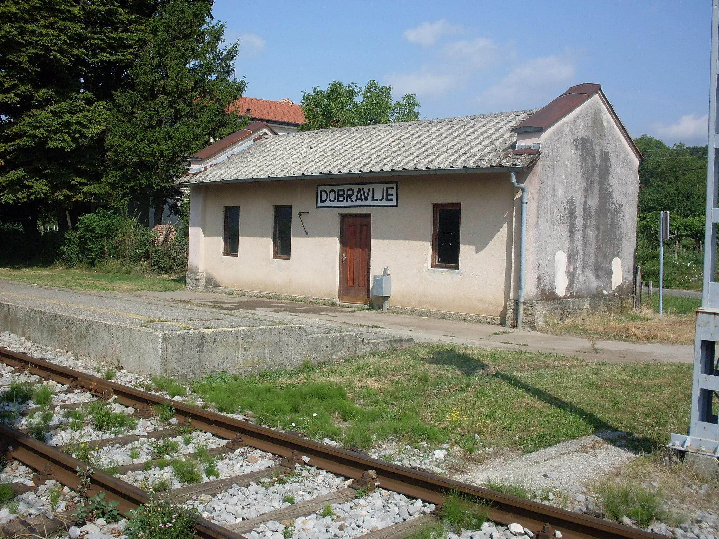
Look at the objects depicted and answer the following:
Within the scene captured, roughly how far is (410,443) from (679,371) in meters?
5.20

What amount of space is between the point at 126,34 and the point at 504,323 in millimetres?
21221

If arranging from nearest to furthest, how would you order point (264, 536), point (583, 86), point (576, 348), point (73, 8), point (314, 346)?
1. point (264, 536)
2. point (314, 346)
3. point (576, 348)
4. point (583, 86)
5. point (73, 8)

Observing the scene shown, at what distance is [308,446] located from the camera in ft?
17.2

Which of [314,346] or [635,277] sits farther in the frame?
[635,277]

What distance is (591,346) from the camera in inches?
471

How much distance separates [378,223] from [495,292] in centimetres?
368

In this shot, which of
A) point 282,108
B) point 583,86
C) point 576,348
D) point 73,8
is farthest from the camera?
point 282,108

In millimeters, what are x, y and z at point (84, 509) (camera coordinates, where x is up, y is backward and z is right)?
(-1450, -3961, -1662)

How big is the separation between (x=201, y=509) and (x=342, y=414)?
8.65 ft

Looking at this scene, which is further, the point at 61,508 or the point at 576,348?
the point at 576,348

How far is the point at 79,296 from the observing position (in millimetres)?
13680

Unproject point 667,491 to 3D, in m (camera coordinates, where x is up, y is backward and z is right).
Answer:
(-1.56, -4.59, 2.16)

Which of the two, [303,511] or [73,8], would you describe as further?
[73,8]

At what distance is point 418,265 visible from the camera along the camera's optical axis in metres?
15.6

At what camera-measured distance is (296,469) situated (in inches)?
197

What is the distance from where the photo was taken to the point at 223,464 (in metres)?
5.10

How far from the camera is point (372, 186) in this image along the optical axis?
1653 centimetres

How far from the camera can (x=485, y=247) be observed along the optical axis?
1449cm

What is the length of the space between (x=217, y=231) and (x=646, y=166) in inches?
2657

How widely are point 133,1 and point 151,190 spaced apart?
833 centimetres

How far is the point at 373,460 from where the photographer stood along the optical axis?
16.1 feet

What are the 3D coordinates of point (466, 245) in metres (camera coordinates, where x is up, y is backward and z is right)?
(0.54, -14.80, 2.41)
